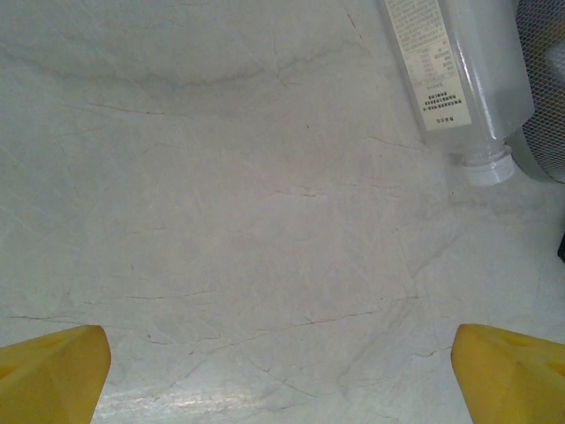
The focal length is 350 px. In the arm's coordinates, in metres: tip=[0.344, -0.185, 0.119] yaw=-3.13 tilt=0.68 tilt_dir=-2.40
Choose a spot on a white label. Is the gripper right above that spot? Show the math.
White label: pixel (418, 24)
Going straight down, the gripper lands at: (180, 279)
Error right in the image ≈ 0.134 m
Error up in the image ≈ 0.146 m
Image right, in the arm's axes = (cos(yaw), sin(yaw)) = (cos(-3.13), sin(-3.13)) = (-1.000, -0.012)
Image up, in the arm's axes = (-sin(yaw), cos(yaw)) = (0.012, -1.000)
Move = error right · image right + error up · image up = 0.134 · (-1.000, -0.012) + 0.146 · (0.012, -1.000) = (-0.132, -0.148) m
Target = tip + move = (0.344, -0.185) + (-0.132, -0.148) = (0.212, -0.333) m
Length of the move = √((-0.132)² + (-0.148)²) = 0.198 m
Lined up (within 0.02 m)? 0.198 ≥ 0.02, so no
